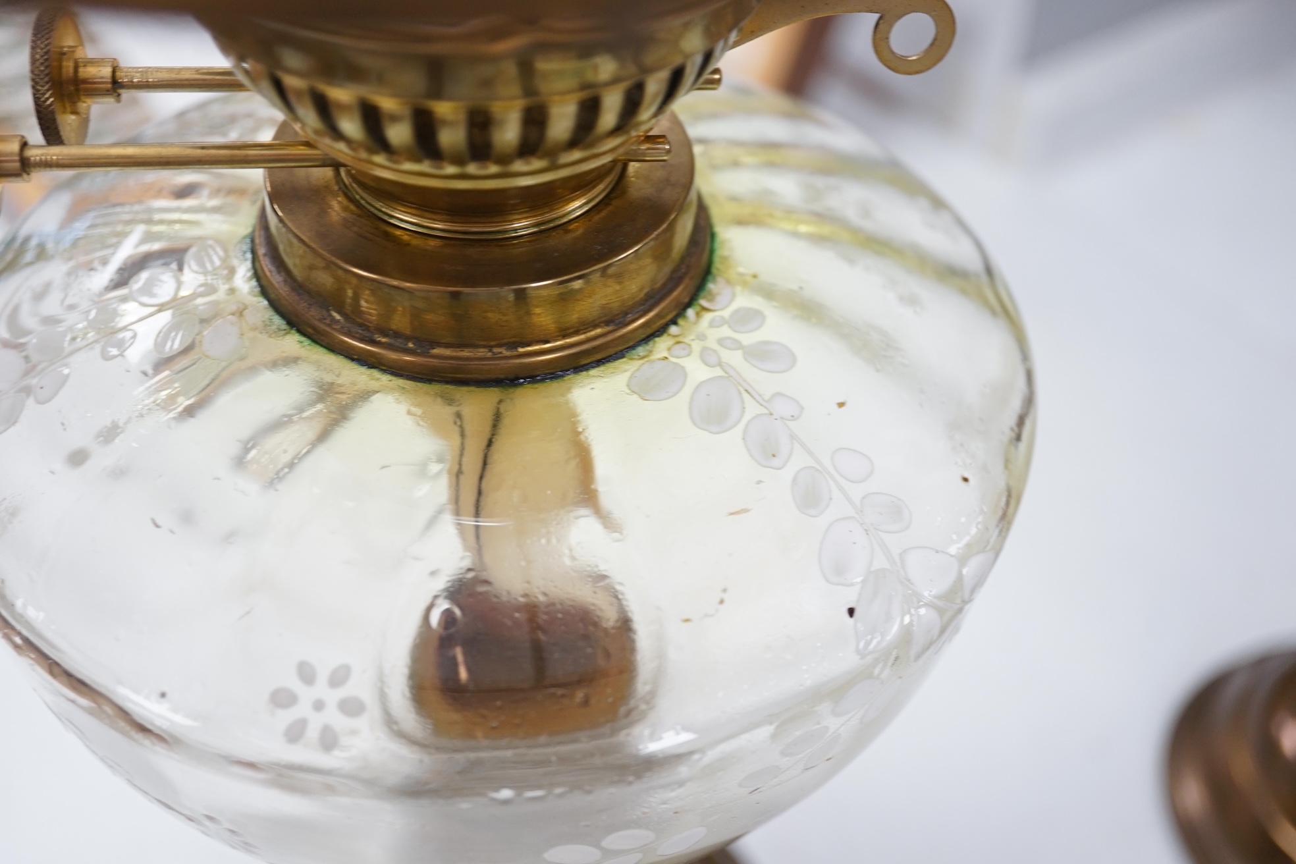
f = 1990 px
Operator: Checking: how far is the brass rod at (175, 157) from my camera right now?
1: 29.2 centimetres
2: 19.0 centimetres
Robot: 1
Operator: Depth reading at the brass arm at (171, 79)?
1: 30.5 centimetres
2: 16.5 centimetres
Robot: 1
Operator: What distance is the spot at (712, 344) from the camera at?
1: 19.7 centimetres
2: 31.0 centimetres
Robot: 2
Operator: Give me the range from the camera to the spot at (551, 718).
1: 16.3 centimetres
2: 29.1 centimetres
Robot: 2
Operator: Using depth, how far is the brass rod at (175, 157) from the brass arm at (171, 79)?
1: 1.9 centimetres
2: 3.4 centimetres
Robot: 1
Operator: Are the camera and the spot at (515, 570) separated by more than 15 centimetres?
1: No
2: Yes
Robot: 2
Operator: is the spot at (6, 597) further away than 50 centimetres from cam
1: No
2: Yes
Robot: 1
Operator: Taking depth into account, what's the distance between the spot at (6, 597) and the spot at (551, 718)?
1: 8.9 centimetres
2: 17.7 centimetres
3: 35.2 centimetres
Robot: 1
